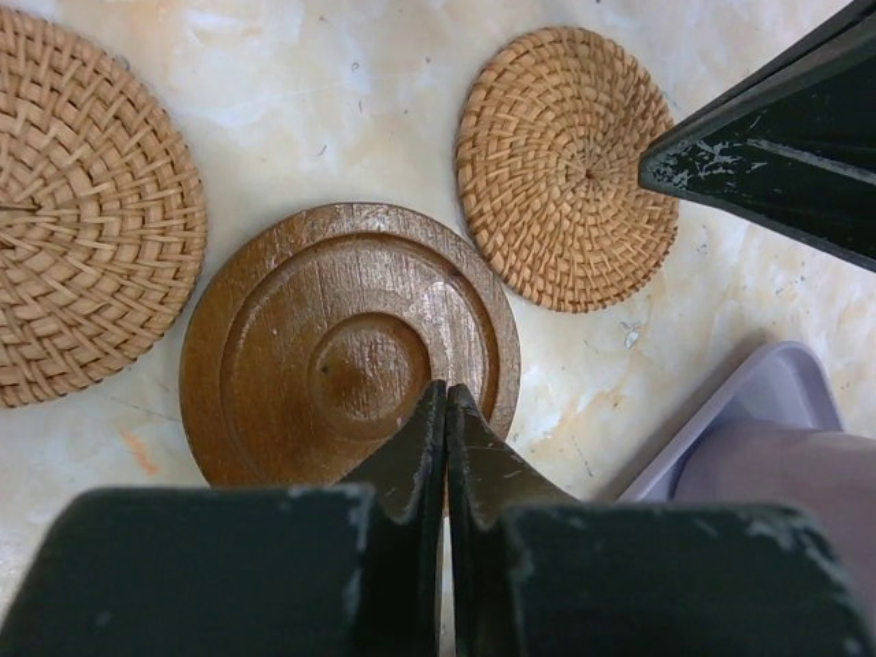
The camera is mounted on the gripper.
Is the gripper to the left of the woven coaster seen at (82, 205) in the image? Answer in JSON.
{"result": false}
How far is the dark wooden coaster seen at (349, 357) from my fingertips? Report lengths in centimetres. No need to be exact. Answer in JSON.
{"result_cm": 4}
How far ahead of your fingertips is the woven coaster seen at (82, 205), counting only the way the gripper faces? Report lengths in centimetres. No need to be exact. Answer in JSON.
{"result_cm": 3}
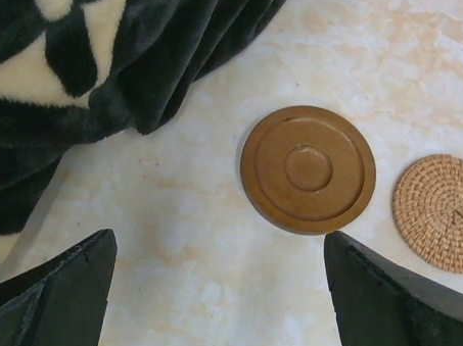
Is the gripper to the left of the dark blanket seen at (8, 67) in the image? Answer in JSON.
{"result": false}
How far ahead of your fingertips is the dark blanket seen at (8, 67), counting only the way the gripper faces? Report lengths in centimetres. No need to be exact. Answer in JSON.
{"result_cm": 7}
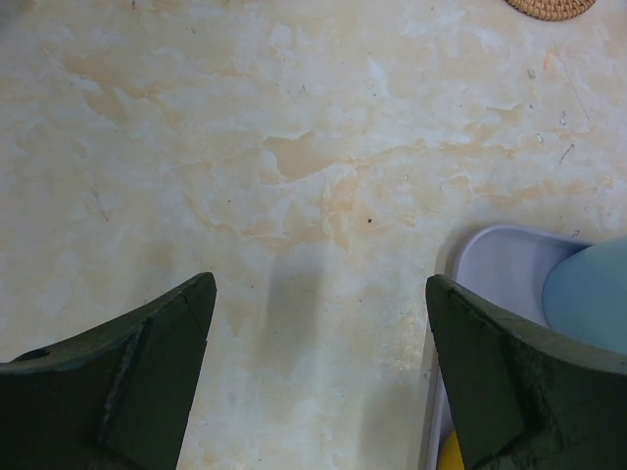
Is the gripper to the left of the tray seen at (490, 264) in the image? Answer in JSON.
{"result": true}
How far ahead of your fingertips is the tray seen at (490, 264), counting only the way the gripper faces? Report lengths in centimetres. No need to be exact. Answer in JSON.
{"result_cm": 6}
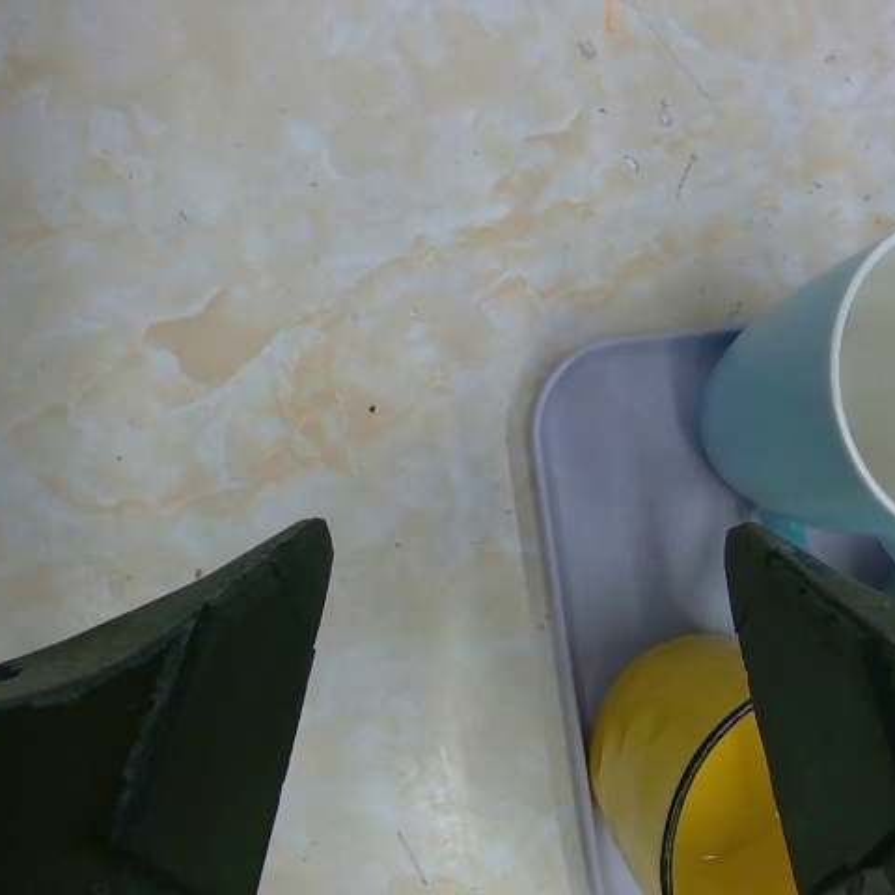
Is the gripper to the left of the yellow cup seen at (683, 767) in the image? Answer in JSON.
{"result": true}
